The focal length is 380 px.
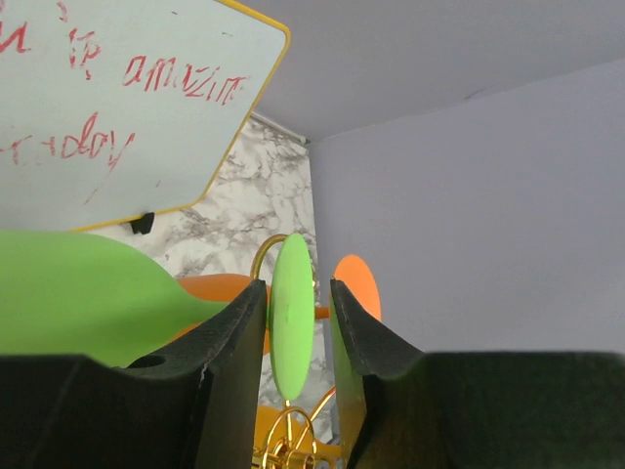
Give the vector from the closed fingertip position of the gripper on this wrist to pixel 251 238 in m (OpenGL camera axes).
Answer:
(-0.115, 0.020, -0.576)

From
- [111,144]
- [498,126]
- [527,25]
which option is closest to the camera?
[111,144]

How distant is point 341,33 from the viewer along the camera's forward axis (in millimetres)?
568

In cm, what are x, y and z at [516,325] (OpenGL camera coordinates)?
(40.2, -17.4, -76.3)

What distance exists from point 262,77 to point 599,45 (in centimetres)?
60.7

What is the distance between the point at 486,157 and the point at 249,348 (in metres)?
0.826

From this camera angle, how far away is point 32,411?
0.031 metres

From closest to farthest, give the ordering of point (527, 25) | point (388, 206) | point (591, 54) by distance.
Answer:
point (527, 25), point (591, 54), point (388, 206)

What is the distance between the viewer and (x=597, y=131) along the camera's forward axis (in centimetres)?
71.0

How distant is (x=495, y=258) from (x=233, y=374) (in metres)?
0.807

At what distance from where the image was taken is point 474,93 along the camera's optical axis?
0.805 meters

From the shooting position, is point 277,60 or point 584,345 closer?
point 277,60

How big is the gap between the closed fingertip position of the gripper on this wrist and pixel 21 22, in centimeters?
25.0

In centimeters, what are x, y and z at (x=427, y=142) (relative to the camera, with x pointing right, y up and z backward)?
(25.4, 22.2, -87.1)

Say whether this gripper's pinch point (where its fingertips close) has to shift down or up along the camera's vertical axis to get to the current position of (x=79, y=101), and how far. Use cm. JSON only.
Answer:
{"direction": "up", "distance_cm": 13.0}

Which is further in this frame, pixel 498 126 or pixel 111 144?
pixel 498 126

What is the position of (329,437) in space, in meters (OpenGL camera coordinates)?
(0.032, -0.463, -0.890)

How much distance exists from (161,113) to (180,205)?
18.0 cm

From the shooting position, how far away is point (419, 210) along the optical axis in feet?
2.866

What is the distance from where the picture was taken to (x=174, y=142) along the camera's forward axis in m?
0.430

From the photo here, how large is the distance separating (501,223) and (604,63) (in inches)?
13.65

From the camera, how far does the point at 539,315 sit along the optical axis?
742 millimetres

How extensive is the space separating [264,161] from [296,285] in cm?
64.8

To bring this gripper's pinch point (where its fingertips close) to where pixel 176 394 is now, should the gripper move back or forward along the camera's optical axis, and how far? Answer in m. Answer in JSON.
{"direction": "back", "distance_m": 0.099}

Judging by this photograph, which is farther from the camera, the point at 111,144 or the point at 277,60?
the point at 277,60

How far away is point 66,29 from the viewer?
259 mm

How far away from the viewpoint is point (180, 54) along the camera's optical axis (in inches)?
13.59
